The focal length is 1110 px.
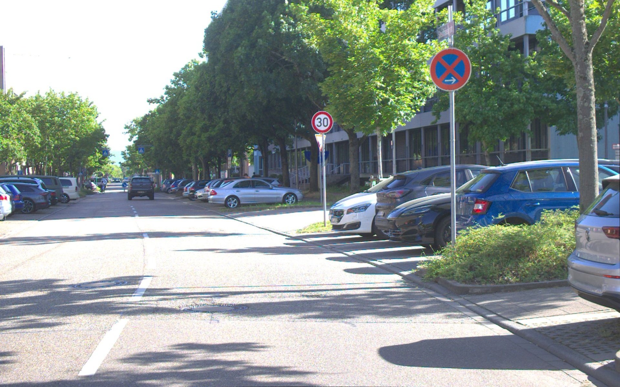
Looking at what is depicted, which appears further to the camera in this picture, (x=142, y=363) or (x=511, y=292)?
(x=511, y=292)

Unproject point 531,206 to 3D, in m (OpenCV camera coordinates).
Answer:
(3.39, 0.26, 16.77)

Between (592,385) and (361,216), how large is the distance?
16114 mm

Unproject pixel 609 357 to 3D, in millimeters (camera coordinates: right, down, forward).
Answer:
(2422, 1340, 8881)

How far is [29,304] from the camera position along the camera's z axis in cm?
1313

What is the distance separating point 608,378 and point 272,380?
249 cm

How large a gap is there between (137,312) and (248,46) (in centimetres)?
3845

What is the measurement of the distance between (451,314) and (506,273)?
6.62 feet

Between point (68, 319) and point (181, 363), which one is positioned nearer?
point (181, 363)

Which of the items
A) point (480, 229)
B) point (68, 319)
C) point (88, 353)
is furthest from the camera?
point (480, 229)

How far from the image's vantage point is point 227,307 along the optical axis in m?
12.7

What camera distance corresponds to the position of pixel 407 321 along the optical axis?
37.4 feet

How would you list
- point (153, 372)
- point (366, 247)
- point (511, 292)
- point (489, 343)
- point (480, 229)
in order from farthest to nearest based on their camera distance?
point (366, 247), point (480, 229), point (511, 292), point (489, 343), point (153, 372)

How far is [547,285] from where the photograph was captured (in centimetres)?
1337

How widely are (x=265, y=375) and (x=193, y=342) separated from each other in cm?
165

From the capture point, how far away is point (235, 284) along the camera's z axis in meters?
15.0

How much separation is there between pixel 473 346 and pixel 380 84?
66.7ft

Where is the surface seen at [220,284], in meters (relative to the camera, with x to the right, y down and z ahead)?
(-1.18, 1.27, 14.90)

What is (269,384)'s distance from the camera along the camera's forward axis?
796 centimetres

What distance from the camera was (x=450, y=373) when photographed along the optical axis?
28.0 ft

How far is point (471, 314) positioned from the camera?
39.4ft

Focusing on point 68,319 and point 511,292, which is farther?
point 511,292

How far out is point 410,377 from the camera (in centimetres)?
833
